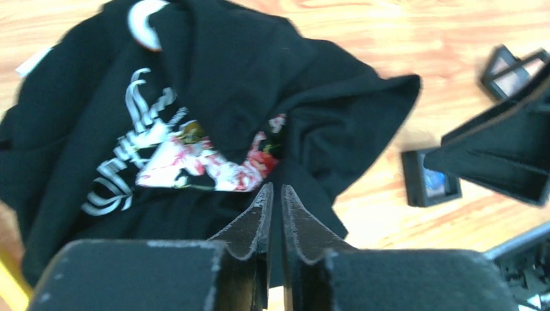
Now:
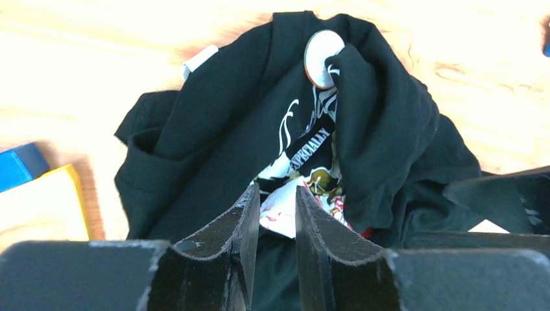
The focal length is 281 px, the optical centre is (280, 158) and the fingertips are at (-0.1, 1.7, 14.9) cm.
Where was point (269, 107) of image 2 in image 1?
[111, 82]
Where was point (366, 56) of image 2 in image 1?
[181, 5]
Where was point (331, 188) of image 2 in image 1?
[206, 134]
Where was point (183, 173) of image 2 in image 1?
[45, 160]
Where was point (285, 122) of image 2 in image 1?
[135, 90]
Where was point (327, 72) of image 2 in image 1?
[153, 33]
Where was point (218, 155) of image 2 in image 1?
[74, 136]
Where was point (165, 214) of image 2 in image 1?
[42, 199]
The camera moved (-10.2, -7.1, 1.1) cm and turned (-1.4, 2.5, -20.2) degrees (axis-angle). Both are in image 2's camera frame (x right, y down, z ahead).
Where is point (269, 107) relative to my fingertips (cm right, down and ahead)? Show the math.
In image 1: (111, 82)
Lens distortion: small
Corrected for the turn = (111, 82) rotated by (1.4, -2.5, 20.2) degrees = (132, 15)
Parallax in x = 132 − 269 = -137 px
Pixels from centre = 132 − 280 = -148 px
Depth = (focal length × move right − pixels from centre × move ahead) ÷ parallax = (281 × (-10.2) − (-148) × 1.1) ÷ (-137) = (-2866.2 − (-162.8)) ÷ (-137) = -2703.4 ÷ (-137) = 19.7 cm
Right of the camera = (x − centre x) × depth ÷ focal length = (269 − 280) × 19.7 ÷ 281 = -0.8 cm
Down from the camera = (y − centre y) × depth ÷ focal length = (107 − 158) × 19.7 ÷ 281 = -3.6 cm
From the fingertips = (right, down, depth) − fingertips = (-0.8, -3.6, 19.7) − (-0.1, 1.7, 14.9) = (-0.7, -5.3, 4.8) cm
Between the fingers? no
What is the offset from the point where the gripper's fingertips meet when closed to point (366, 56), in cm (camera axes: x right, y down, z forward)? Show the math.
In image 1: (181, 5)
Lens distortion: small
Corrected for the turn = (181, 5) rotated by (1.4, -2.5, 20.2) degrees = (228, -34)
Parallax in x = 228 − 366 = -138 px
Pixels from centre = 228 − 280 = -52 px
Depth = (focal length × move right − pixels from centre × move ahead) ÷ parallax = (281 × (-10.2) − (-52) × 1.1) ÷ (-138) = (-2866.2 − (-57.2)) ÷ (-138) = -2809 ÷ (-138) = 20.4 cm
Right of the camera = (x − centre x) × depth ÷ focal length = (366 − 280) × 20.4 ÷ 281 = 6.2 cm
Down from the camera = (y − centre y) × depth ÷ focal length = (56 − 158) × 20.4 ÷ 281 = -7.4 cm
From the fingertips = (right, down, depth) − fingertips = (6.2, -7.4, 20.4) − (-0.1, 1.7, 14.9) = (6.3, -9.1, 5.5) cm
Between the fingers? no
